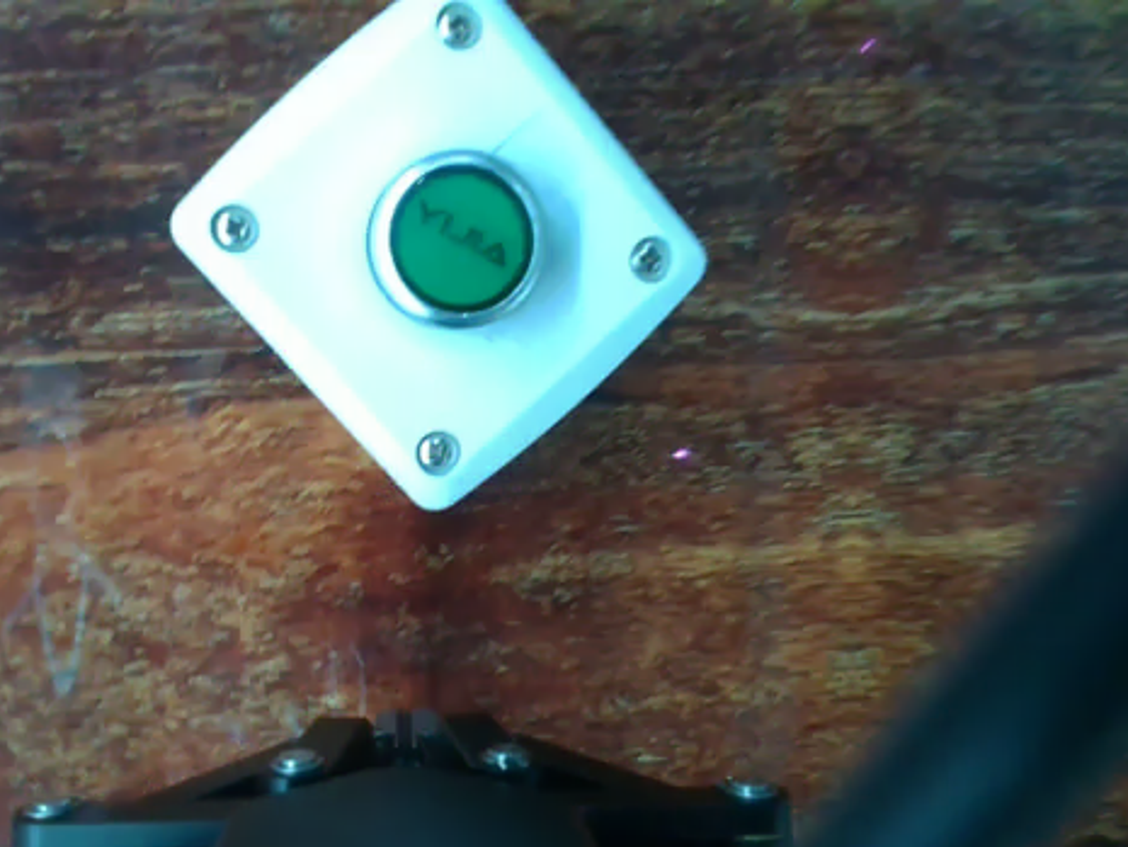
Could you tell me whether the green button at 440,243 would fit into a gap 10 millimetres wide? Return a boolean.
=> False
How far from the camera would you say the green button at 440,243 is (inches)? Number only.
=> 7.1
